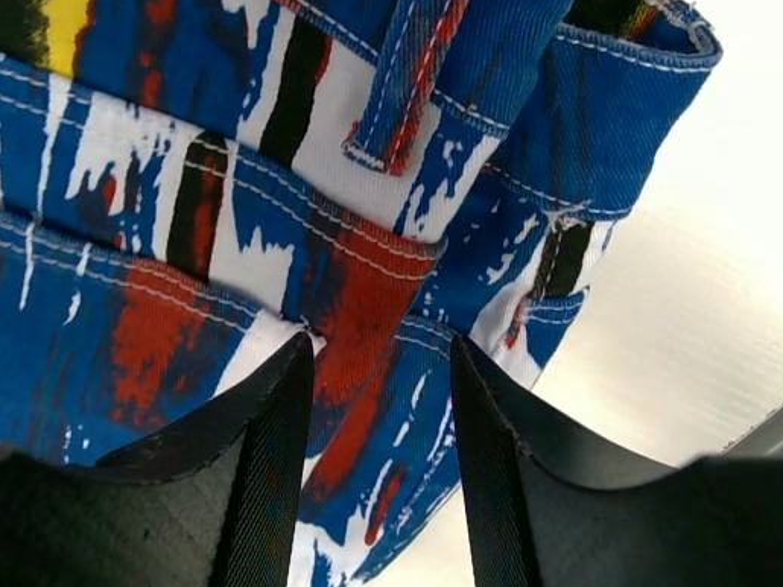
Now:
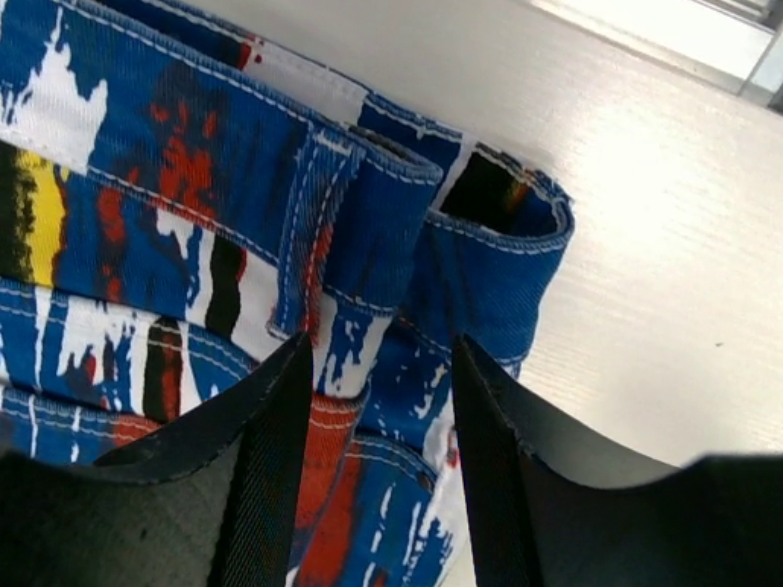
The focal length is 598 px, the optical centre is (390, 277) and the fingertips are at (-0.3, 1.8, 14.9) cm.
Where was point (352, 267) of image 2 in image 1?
[474, 63]
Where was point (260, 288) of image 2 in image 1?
[343, 94]
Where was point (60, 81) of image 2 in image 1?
out of view
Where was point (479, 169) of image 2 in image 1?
out of view
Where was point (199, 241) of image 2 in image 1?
[275, 24]
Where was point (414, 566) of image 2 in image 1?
[438, 462]
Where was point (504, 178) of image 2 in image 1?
[627, 1]
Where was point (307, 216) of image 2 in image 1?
out of view
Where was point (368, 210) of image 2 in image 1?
out of view
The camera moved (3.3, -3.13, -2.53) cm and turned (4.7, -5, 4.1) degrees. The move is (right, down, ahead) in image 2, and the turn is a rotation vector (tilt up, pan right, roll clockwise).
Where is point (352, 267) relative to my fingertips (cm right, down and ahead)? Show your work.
Match in image 1: (474, 63)
Lens distortion: small
Without the rotation = (474, 63) rotated by (-4.7, 5, -4.1) degrees = (511, 107)
Disparity in y = 107 - 267 = -160 px
Pixels from centre = 107 - 277 = -170 px
Depth = (focal length * move down - pixels from centre * move ahead) / disparity = (598 * (-3.13) - (-170) * (-2.53)) / (-160) = (-1871.74 - 430.1) / (-160) = -2301.84 / (-160) = 14.4 cm
Right of the camera = (x - centre x) * depth / focal length = (352 - 390) * 14.4 / 598 = -0.9 cm
Down from the camera = (y - centre y) * depth / focal length = (267 - 277) * 14.4 / 598 = -0.2 cm
From the fingertips = (right, down, depth) - fingertips = (-0.9, -0.2, 14.4) - (-0.3, 1.8, 14.9) = (-0.6, -2.0, -0.5) cm
Between the fingers? maybe
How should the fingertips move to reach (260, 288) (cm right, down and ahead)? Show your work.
Match in image 1: (343, 94)
Lens distortion: small
Without the rotation = (343, 94) rotated by (-4.7, 5, -4.1) degrees = (385, 149)
Disparity in y = 149 - 288 = -139 px
Pixels from centre = 149 - 277 = -128 px
Depth = (focal length * move down - pixels from centre * move ahead) / disparity = (598 * (-3.13) - (-128) * (-2.53)) / (-139) = (-1871.74 - 323.84) / (-139) = -2195.58 / (-139) = 15.8 cm
Right of the camera = (x - centre x) * depth / focal length = (260 - 390) * 15.8 / 598 = -3.4 cm
Down from the camera = (y - centre y) * depth / focal length = (288 - 277) * 15.8 / 598 = 0.3 cm
From the fingertips = (right, down, depth) - fingertips = (-3.4, 0.3, 15.8) - (-0.3, 1.8, 14.9) = (-3.1, -1.5, 0.9) cm
Between the fingers? no
